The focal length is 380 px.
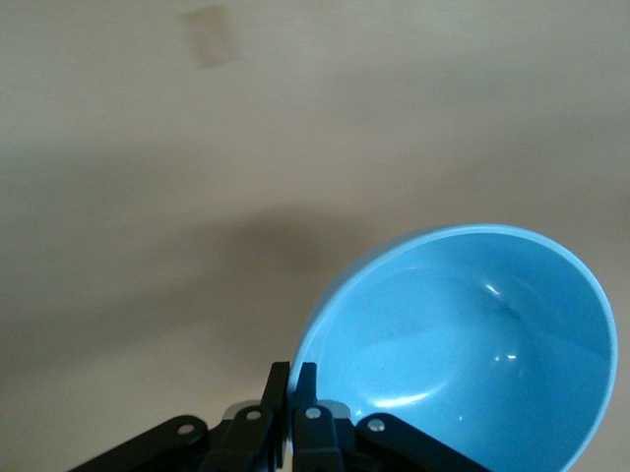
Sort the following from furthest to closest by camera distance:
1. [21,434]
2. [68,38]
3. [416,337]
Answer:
[21,434] → [68,38] → [416,337]

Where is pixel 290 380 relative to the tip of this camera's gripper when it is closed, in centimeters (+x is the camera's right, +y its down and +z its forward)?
(0.1, -1.3, -3.0)

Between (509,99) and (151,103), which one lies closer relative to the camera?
(151,103)

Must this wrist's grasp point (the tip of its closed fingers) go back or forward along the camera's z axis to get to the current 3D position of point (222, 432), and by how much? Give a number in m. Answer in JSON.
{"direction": "back", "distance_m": 0.050}

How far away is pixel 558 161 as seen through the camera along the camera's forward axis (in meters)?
0.308

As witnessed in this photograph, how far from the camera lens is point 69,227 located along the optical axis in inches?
9.11

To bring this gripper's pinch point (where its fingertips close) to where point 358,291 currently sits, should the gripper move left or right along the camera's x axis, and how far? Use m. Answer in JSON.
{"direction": "right", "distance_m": 0.028}

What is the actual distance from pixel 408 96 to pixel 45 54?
215 millimetres

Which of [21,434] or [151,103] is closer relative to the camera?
[151,103]

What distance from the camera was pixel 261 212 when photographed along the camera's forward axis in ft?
0.854

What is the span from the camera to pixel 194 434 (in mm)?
107

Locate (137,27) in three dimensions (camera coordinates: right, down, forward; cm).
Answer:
(-10.0, -11.8, 20.8)

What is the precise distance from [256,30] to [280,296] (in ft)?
0.579

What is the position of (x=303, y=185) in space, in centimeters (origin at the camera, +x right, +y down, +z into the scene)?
(-1.0, -3.8, 26.1)

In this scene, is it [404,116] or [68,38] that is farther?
[404,116]

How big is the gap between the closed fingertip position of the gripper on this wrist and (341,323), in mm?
33

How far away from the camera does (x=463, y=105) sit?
0.891 feet

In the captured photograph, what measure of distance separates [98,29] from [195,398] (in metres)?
0.256

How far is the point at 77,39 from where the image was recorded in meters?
0.204

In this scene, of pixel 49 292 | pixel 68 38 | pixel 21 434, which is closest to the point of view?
pixel 68 38

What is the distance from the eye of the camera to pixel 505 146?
29.1 centimetres

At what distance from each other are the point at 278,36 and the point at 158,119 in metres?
0.087

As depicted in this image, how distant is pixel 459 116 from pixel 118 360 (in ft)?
0.981

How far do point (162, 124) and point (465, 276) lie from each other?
189mm

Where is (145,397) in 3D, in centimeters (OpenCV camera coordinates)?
(-12.9, 11.8, 28.3)

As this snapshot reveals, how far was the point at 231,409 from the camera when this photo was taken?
0.411ft

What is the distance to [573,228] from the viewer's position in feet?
1.101
